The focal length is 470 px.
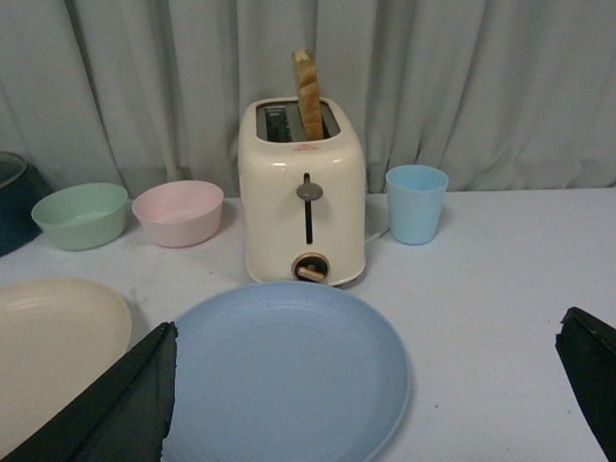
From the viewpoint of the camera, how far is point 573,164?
68.8 cm

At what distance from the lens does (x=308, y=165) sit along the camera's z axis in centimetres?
44.7

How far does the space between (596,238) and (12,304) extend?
70.7 cm

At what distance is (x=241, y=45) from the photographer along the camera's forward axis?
0.55 meters

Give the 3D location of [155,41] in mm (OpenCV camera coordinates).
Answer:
(-185, -230, 561)

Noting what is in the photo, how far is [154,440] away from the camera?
0.09 m

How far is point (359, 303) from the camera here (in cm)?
46.5

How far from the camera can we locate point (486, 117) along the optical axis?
625 mm

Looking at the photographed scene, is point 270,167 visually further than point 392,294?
No

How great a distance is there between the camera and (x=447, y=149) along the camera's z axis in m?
0.65

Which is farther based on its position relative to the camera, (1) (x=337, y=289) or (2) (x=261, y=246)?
(1) (x=337, y=289)

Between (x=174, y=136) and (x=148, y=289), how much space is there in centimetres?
22.7

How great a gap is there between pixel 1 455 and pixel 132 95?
42.8 cm

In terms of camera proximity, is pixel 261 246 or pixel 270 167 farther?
pixel 261 246

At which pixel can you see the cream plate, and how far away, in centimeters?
[17,368], 42.6 centimeters

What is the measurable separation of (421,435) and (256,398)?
13.7 centimetres

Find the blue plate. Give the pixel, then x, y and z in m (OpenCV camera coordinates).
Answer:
[288,384], at (-0.017, 0.133, 0.407)

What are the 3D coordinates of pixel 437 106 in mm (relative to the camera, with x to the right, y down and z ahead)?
(169, -164, 606)

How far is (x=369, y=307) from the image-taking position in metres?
0.46
